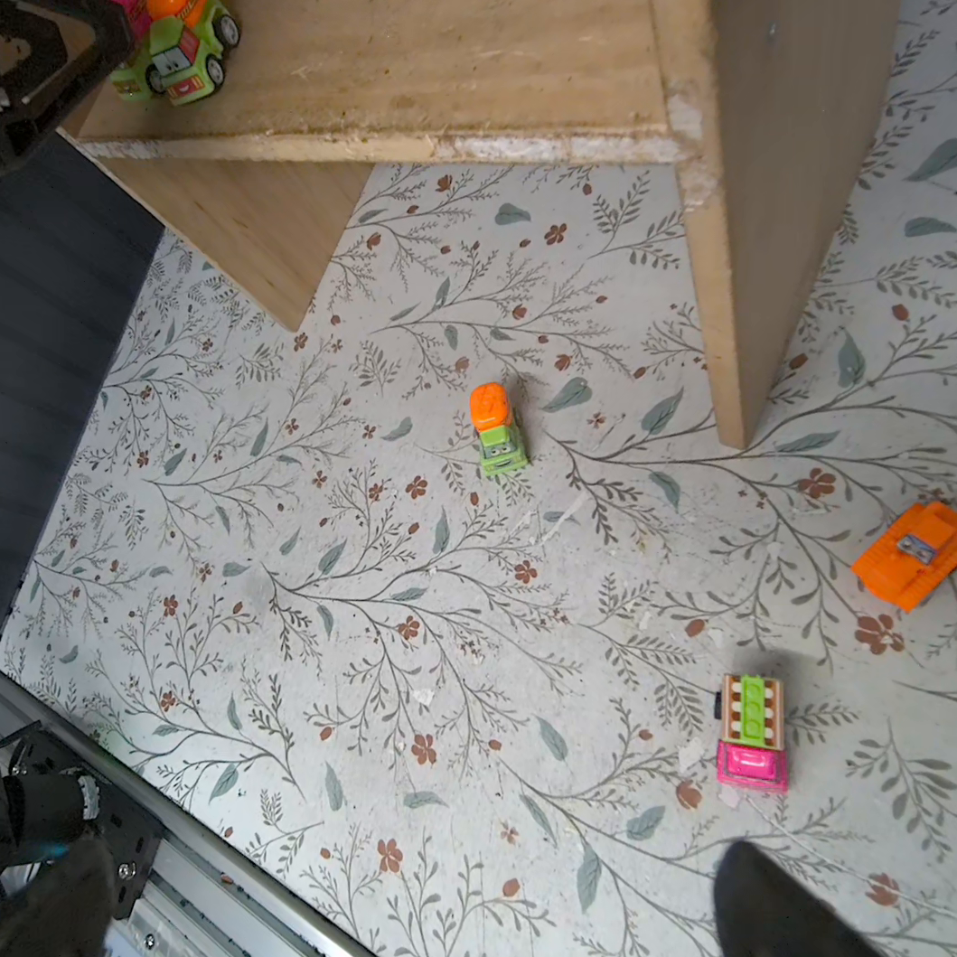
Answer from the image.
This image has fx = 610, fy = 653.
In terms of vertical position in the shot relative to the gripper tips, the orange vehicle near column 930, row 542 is further up.
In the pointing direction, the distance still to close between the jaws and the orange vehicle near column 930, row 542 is 0.168m.
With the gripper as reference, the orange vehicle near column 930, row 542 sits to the right.
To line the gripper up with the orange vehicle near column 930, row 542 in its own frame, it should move 0.226m to the right and 0.037m down.
